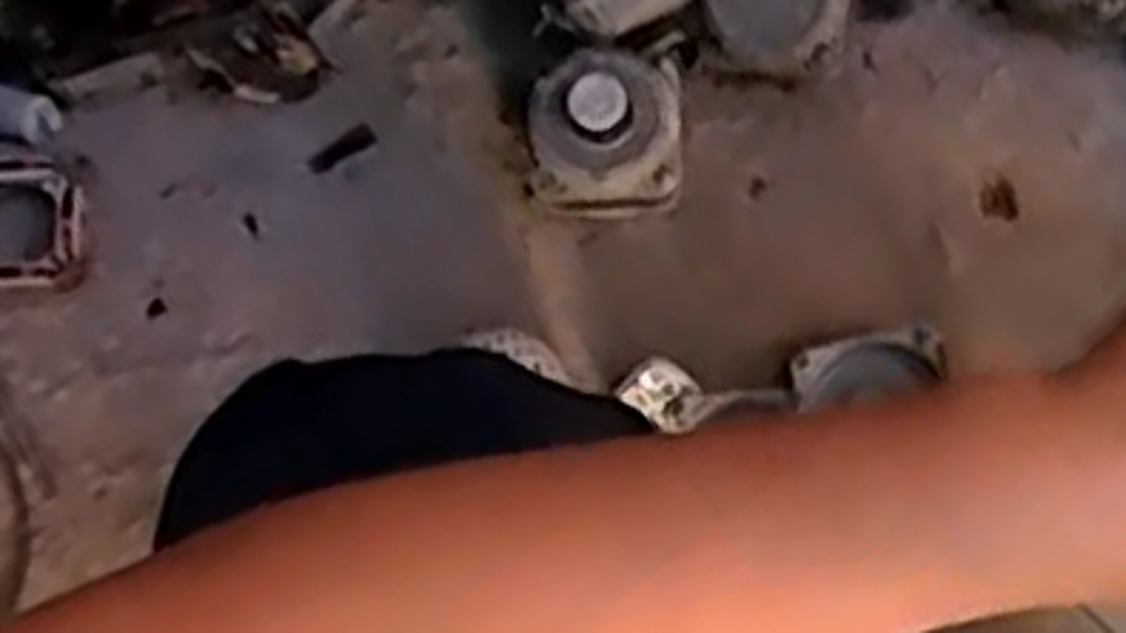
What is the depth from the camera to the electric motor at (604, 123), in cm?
94.2
